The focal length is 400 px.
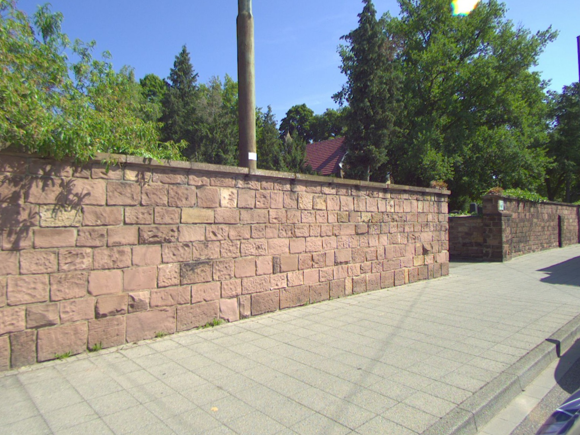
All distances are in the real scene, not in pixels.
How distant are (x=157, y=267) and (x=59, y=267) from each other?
3.36 feet

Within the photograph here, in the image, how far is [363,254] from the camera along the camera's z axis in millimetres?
7220

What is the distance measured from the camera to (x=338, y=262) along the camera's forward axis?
6.68 m

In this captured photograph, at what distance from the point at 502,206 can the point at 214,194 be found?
37.3 feet

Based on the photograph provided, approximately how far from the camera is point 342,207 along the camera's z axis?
6782 mm

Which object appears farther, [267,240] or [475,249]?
[475,249]

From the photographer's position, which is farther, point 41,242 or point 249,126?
point 249,126

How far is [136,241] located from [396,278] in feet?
17.9

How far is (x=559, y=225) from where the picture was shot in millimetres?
18648

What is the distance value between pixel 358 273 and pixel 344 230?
2.73 ft

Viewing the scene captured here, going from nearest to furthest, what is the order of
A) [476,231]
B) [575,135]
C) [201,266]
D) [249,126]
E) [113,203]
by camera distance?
[113,203] < [201,266] < [249,126] < [476,231] < [575,135]

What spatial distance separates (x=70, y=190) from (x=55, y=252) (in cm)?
58

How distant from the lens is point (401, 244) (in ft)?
26.8

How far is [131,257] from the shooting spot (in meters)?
4.09

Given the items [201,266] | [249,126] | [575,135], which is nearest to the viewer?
[201,266]

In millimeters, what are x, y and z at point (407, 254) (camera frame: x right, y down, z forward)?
(2373, 725, 8360)

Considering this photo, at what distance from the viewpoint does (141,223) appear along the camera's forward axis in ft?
13.7

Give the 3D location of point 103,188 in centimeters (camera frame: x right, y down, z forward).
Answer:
(-192, -29, 389)

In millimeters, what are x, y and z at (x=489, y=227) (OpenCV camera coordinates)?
(6385, 312, 13488)

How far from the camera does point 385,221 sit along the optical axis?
306 inches

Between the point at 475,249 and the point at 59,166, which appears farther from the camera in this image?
the point at 475,249

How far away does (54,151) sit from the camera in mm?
3317

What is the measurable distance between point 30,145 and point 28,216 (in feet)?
2.06
